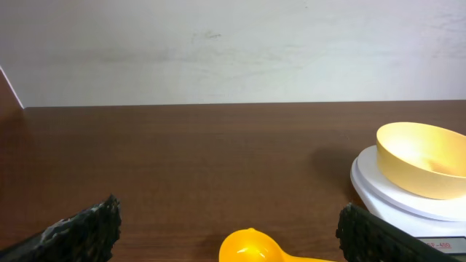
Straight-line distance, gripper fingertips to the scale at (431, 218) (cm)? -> roughly 29.3 centimetres
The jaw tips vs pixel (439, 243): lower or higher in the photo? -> higher
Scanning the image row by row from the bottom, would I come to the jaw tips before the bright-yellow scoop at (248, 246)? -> no
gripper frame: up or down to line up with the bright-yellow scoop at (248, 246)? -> down
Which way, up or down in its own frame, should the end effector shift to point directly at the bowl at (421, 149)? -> down
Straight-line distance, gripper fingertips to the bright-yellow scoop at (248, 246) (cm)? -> roughly 17.4 centimetres
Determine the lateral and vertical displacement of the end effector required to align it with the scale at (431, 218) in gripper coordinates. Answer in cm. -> 22.7 centimetres right, then 13.6 centimetres down
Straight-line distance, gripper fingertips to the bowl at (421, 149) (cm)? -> roughly 36.5 centimetres
